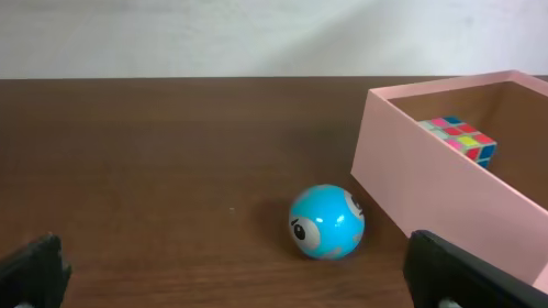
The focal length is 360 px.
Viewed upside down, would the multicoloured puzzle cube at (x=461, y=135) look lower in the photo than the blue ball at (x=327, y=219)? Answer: Yes.
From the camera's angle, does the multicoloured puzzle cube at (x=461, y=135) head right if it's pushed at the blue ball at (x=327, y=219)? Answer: No.
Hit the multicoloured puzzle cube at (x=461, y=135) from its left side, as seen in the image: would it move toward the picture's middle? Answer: No.
